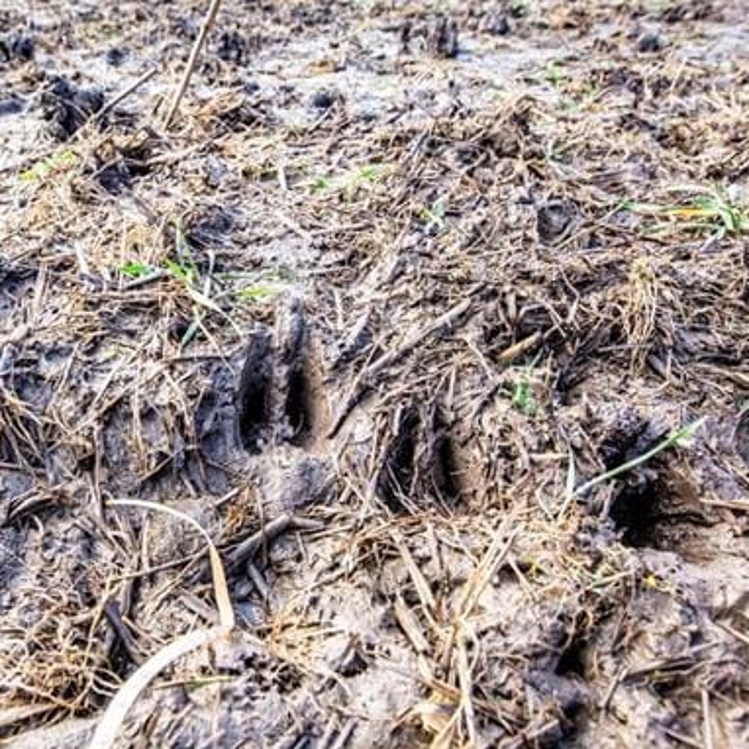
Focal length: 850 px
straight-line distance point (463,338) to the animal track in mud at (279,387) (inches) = 4.0
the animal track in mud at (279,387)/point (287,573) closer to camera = point (287,573)
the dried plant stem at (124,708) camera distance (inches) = 12.9
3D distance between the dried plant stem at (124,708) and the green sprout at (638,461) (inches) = 10.3
